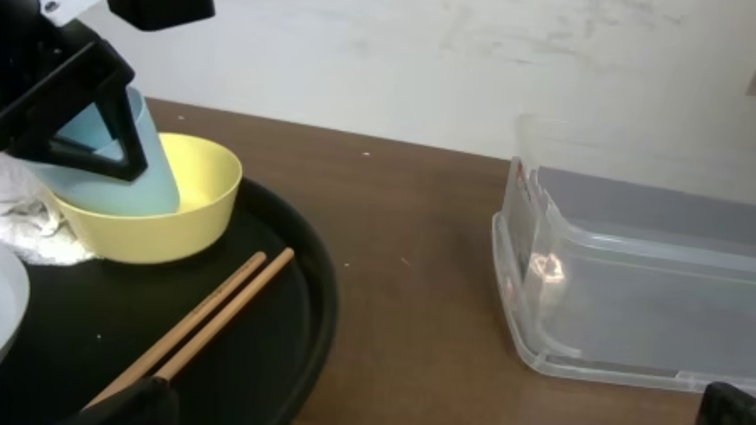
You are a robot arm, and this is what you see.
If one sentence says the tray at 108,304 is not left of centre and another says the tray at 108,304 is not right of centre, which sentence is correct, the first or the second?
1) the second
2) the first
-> 1) the second
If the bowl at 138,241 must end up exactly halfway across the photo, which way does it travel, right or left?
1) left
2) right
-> 2) right
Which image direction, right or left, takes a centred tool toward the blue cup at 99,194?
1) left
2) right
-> 1) left
